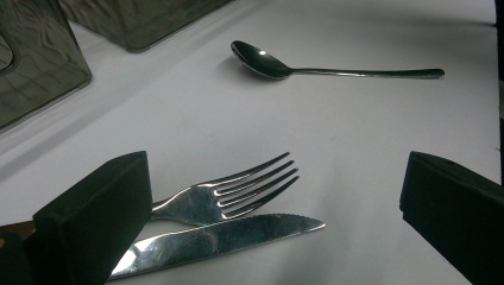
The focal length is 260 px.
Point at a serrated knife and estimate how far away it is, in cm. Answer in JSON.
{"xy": [163, 252], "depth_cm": 11.6}
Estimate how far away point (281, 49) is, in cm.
23.2
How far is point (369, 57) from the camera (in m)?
0.24
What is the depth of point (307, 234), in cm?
13.0
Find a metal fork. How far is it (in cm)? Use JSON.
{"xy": [199, 207], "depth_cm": 13.1}
